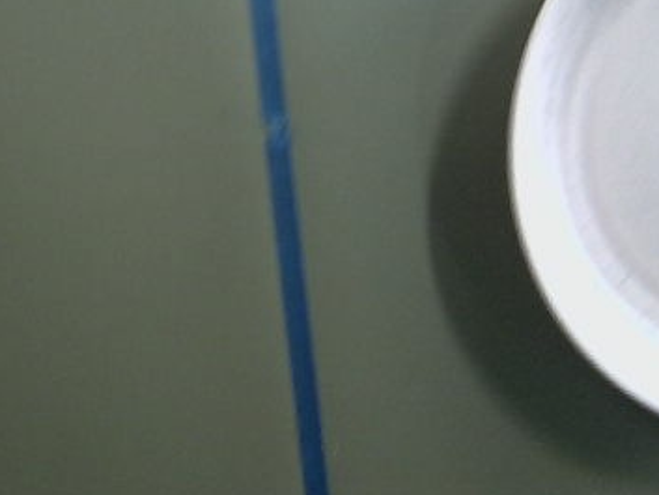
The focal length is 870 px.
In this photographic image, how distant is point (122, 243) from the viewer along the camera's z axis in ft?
1.08

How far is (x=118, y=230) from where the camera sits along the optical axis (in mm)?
330

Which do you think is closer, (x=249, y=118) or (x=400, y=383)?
(x=249, y=118)

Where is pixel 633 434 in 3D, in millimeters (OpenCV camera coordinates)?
(120, 74, 367)

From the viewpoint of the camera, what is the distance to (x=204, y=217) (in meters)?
0.33

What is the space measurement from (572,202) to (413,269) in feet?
0.21

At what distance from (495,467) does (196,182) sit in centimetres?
16.5

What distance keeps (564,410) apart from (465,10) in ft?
0.53

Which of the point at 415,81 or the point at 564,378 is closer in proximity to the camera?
the point at 415,81

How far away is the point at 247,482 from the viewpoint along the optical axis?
1.152 ft

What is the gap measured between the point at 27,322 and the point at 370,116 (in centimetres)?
15.5

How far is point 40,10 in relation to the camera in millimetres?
313

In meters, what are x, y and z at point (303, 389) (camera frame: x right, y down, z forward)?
(-0.011, 0.056, 0.348)

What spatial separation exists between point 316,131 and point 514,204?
0.08 m

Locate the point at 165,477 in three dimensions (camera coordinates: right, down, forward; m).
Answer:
(-0.065, 0.091, 0.347)

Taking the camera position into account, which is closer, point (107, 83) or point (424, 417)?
point (107, 83)

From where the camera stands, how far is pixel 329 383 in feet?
1.14

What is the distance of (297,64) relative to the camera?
1.074ft

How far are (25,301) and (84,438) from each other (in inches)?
2.34

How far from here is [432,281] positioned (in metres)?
0.35

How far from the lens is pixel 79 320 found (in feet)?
1.09
